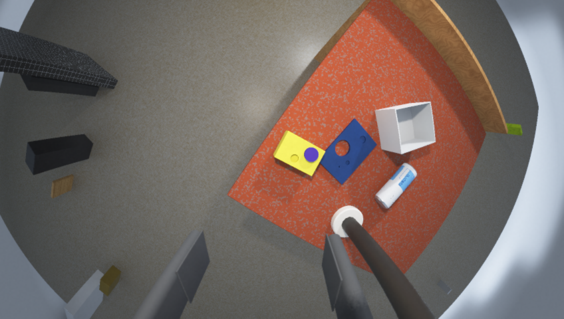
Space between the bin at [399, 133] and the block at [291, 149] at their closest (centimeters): 17.1
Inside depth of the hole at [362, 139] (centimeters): 0.5
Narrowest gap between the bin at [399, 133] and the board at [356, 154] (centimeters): 1.7
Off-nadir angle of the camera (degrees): 12
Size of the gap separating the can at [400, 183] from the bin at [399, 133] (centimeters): 5.2
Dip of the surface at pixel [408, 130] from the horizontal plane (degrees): 0
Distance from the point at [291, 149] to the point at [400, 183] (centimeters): 30.5
